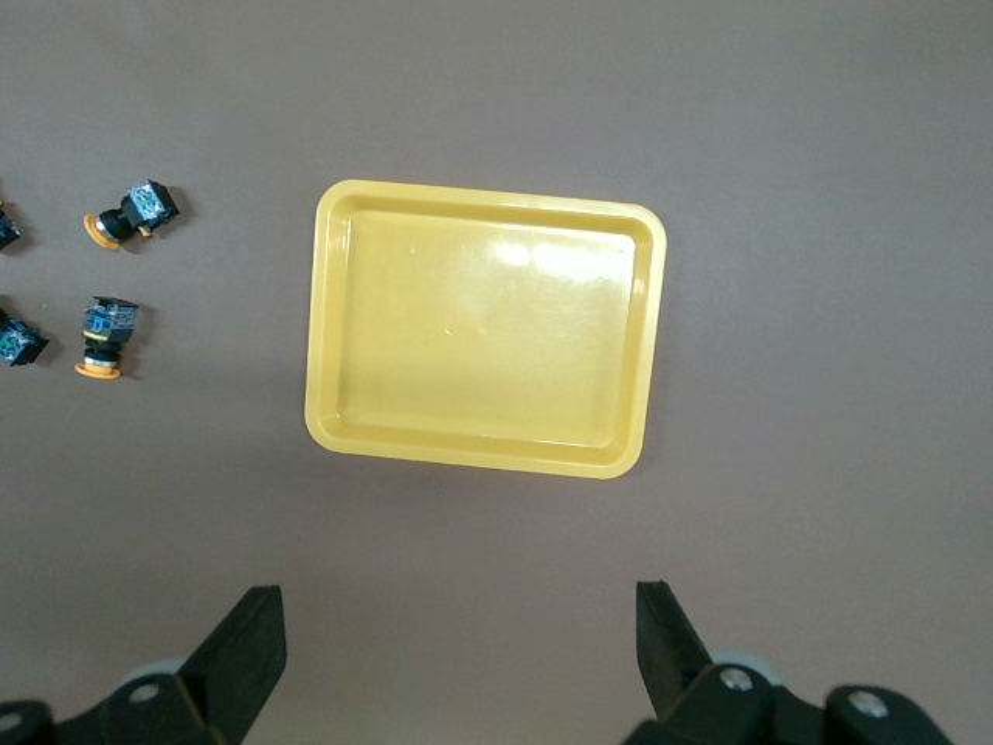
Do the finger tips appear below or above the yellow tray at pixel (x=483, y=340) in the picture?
Below
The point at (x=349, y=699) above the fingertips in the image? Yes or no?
No
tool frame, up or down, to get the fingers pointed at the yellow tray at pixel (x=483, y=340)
Up
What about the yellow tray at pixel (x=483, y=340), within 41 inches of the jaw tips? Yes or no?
Yes
